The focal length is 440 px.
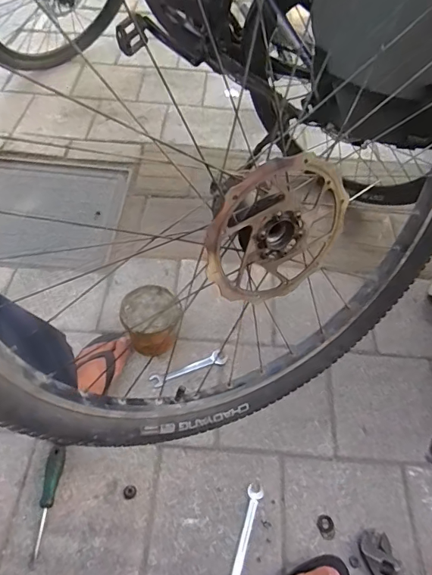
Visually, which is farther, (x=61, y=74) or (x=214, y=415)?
(x=61, y=74)

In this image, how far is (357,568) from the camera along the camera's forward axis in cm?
80.9

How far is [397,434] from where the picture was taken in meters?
0.951

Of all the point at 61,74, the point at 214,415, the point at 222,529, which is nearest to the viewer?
the point at 214,415

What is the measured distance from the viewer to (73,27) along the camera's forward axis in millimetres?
1842

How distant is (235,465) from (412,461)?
1.225ft

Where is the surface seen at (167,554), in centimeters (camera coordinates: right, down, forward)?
(-8.7, 47.4, 78.4)

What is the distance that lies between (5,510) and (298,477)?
55.7cm

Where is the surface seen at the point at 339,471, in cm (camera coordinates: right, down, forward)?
(24.8, 37.2, 89.4)

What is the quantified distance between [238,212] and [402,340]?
0.861 m

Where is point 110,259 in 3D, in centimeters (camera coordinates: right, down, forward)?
(-28.3, -7.6, 118.7)

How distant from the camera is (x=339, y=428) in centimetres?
94.3

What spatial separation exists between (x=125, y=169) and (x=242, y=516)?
104.6 centimetres

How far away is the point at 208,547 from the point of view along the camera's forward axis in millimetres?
791

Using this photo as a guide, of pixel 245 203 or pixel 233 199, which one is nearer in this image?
pixel 233 199

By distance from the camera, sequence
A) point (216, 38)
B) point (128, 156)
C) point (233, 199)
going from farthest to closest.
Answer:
point (128, 156), point (216, 38), point (233, 199)

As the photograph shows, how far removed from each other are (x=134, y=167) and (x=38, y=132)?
0.358 m

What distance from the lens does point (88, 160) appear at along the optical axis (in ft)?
4.648

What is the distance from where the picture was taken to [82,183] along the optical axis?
54.07 inches

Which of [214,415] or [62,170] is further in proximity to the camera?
[62,170]

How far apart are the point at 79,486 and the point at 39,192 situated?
877 mm

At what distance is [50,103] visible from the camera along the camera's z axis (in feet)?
4.985

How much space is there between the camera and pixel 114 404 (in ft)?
1.642
